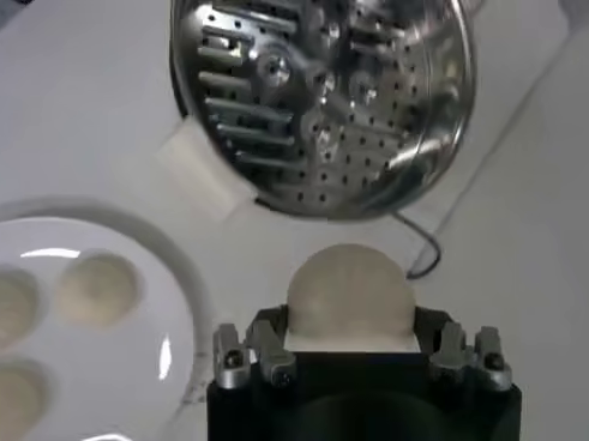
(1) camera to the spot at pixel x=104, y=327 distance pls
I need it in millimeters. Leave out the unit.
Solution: 498
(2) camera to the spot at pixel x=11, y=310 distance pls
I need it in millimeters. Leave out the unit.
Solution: 463
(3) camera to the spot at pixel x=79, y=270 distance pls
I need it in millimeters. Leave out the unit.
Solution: 484
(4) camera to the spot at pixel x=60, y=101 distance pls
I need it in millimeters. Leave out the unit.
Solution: 480
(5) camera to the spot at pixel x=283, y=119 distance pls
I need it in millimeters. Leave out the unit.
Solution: 408
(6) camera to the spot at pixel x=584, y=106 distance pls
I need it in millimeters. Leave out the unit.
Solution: 560
